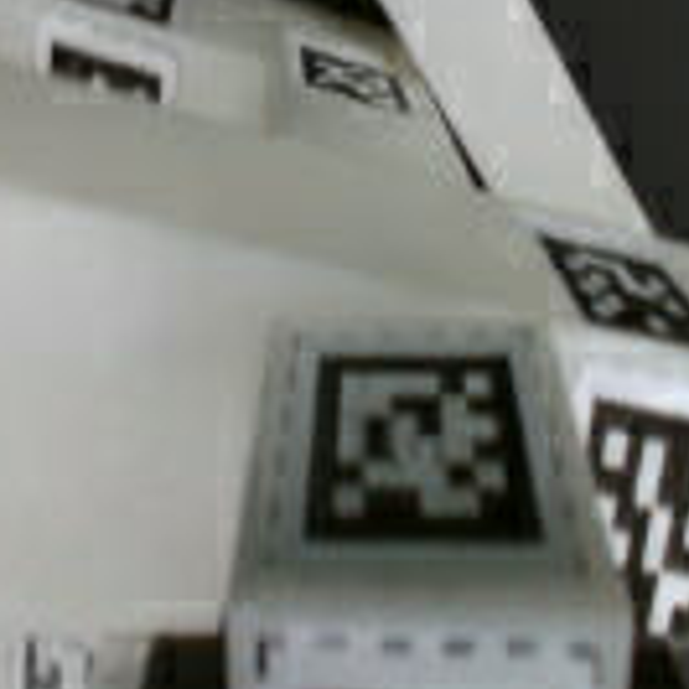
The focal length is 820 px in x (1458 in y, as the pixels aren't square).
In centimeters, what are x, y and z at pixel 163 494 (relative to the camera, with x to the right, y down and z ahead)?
(-2.1, 1.0, 9.7)

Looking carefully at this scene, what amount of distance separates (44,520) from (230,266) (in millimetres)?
27

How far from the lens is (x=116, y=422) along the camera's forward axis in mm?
94

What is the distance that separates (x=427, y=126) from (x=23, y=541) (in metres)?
0.089

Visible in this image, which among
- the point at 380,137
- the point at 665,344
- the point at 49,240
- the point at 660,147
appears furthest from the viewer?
the point at 660,147

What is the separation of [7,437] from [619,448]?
7.7cm

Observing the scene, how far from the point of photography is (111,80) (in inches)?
6.01

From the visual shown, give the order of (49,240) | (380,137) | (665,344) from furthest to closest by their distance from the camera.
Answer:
1. (380,137)
2. (665,344)
3. (49,240)

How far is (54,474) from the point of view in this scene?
0.310 feet

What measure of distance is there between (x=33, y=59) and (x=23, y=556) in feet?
0.237

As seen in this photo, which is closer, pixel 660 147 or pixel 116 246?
pixel 116 246

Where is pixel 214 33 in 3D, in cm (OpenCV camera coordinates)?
(-2.6, -3.5, 16.0)

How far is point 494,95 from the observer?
0.532 ft

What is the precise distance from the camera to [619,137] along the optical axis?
19.9 centimetres

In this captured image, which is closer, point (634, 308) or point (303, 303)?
point (303, 303)

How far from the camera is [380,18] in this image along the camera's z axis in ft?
0.609

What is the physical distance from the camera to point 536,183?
0.168 meters

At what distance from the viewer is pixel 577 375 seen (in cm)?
10.8

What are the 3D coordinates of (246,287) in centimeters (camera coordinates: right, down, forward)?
(-1.1, -0.4, 9.3)

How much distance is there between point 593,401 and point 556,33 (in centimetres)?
9.6

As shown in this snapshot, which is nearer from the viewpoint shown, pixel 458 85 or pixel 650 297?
pixel 650 297

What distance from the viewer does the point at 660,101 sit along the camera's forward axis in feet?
0.650

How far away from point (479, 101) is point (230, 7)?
0.175 ft
